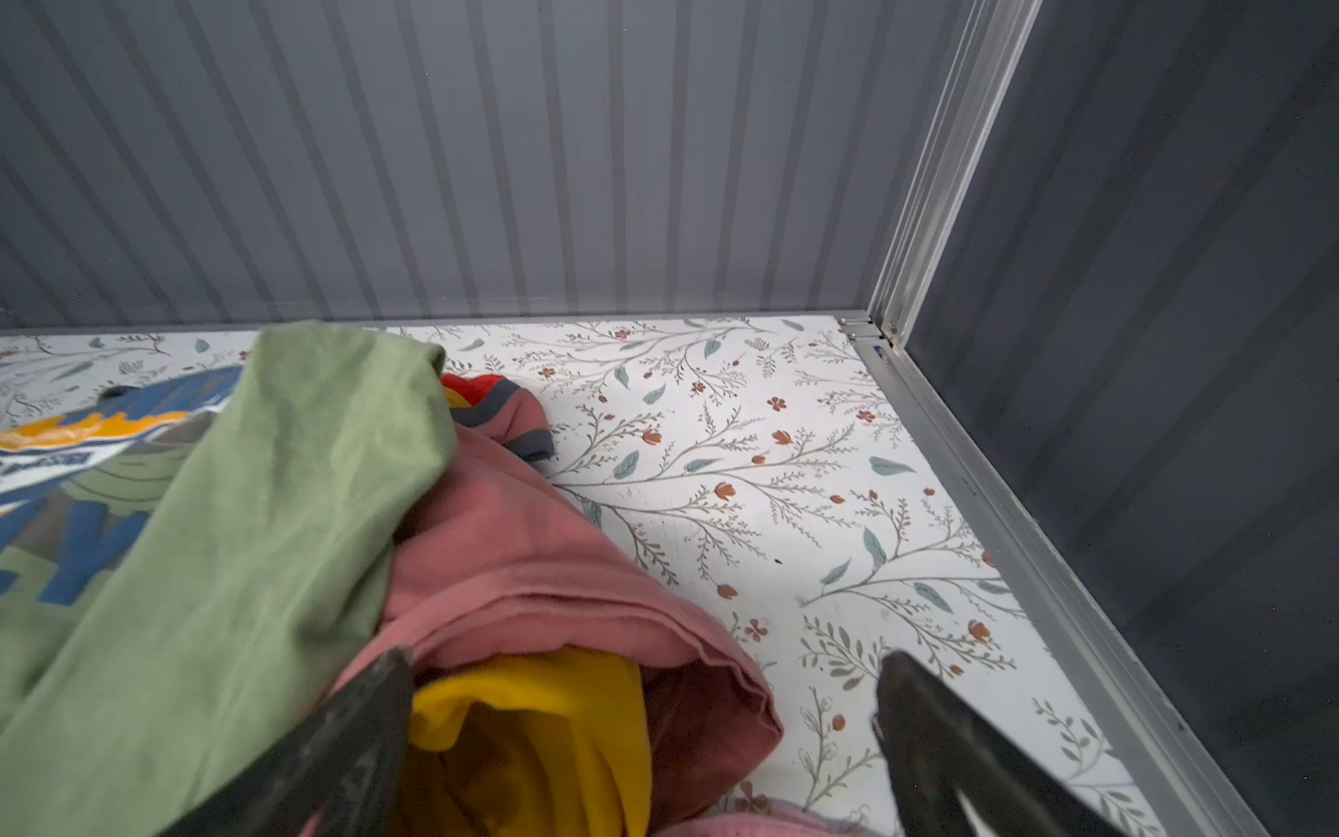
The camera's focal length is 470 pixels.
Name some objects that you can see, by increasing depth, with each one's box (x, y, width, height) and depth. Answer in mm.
green cloth: [0, 324, 455, 513]; 132 mm
pink cloth: [337, 426, 445, 402]; 167 mm

